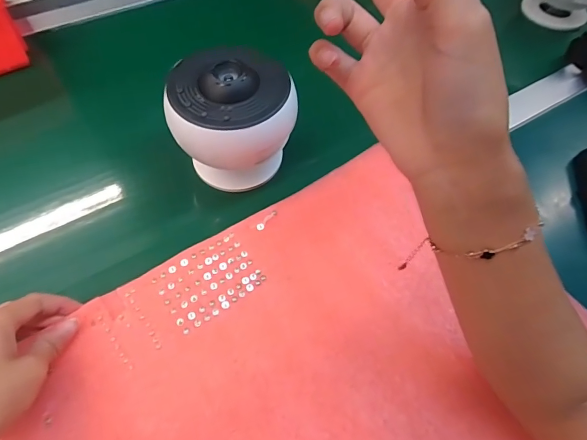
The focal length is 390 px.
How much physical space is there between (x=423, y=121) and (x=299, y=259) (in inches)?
7.76

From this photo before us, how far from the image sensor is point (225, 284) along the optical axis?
33.8 centimetres

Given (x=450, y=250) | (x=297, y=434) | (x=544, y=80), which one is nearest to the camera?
(x=450, y=250)

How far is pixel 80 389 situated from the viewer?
0.300m

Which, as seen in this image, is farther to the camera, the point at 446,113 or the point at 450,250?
the point at 450,250

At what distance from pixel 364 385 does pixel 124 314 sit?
194mm

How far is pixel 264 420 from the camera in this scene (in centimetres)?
29.0

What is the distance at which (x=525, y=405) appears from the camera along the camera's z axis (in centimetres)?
25.0

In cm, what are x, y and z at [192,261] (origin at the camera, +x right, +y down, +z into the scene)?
(-8.7, 3.5, 34.8)

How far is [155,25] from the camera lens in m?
0.645

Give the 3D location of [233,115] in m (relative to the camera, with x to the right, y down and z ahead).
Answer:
(-0.049, -0.086, 0.316)

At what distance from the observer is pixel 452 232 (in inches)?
7.90

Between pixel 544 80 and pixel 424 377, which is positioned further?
pixel 544 80

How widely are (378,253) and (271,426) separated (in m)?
0.159

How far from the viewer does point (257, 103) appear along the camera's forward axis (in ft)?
1.062

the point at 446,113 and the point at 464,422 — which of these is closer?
the point at 446,113

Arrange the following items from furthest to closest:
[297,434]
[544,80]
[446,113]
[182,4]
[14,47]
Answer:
[182,4] > [544,80] > [14,47] > [297,434] > [446,113]

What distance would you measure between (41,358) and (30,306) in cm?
3.8

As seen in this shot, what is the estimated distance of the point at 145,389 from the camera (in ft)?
0.984

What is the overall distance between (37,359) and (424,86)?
28.9 cm

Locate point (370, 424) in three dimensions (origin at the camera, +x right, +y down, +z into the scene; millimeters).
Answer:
(55, 143, 291)

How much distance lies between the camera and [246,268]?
34.6cm

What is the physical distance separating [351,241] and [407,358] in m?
0.105
